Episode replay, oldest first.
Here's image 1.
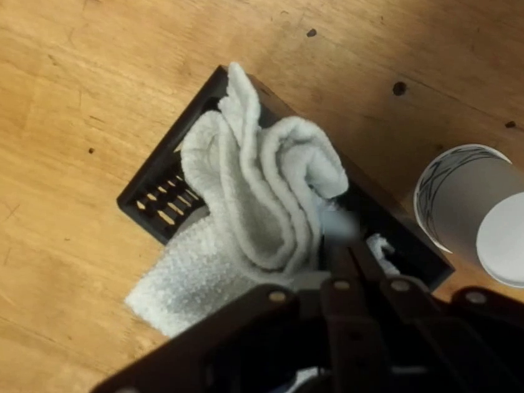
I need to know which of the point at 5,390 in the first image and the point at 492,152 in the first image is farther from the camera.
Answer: point at 5,390 in the first image
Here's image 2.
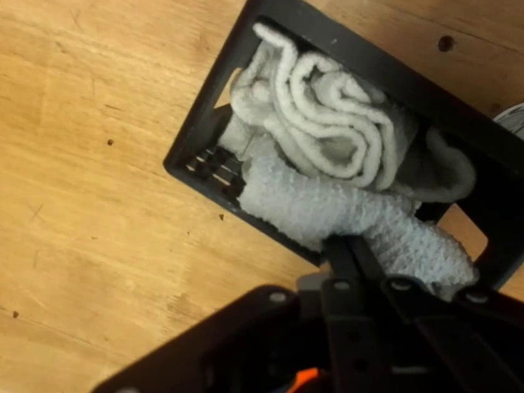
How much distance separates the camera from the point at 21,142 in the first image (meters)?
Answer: 0.343
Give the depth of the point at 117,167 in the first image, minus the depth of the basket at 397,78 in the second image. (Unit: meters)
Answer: 0.191
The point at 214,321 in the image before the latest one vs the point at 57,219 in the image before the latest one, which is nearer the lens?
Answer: point at 214,321 in the image before the latest one
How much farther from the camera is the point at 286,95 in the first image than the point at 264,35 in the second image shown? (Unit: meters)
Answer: 0.158
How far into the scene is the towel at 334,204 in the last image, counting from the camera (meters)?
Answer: 0.161
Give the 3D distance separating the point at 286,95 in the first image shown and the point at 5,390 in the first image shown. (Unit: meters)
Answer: 0.345
